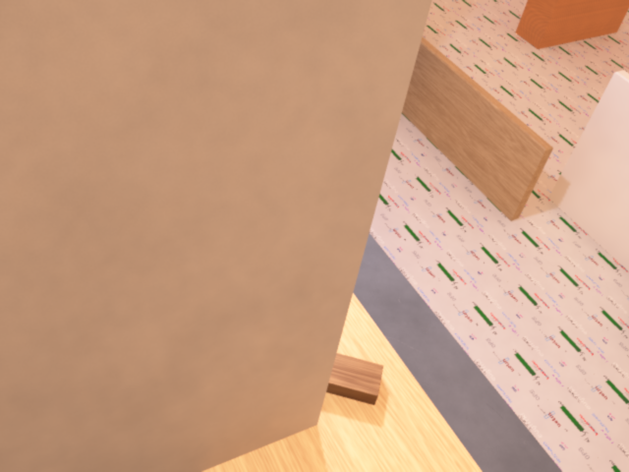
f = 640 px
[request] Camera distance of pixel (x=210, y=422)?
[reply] 471 mm.
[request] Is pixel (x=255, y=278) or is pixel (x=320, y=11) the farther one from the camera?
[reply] Pixel (x=255, y=278).
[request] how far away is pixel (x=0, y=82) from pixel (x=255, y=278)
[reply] 183 mm.
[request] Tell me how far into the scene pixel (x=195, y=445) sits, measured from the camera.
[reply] 486 mm.
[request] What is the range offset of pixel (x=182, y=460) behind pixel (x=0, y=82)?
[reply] 270 mm.
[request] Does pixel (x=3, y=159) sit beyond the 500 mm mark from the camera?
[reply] No.
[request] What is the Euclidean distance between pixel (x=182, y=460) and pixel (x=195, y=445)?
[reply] 19 mm.
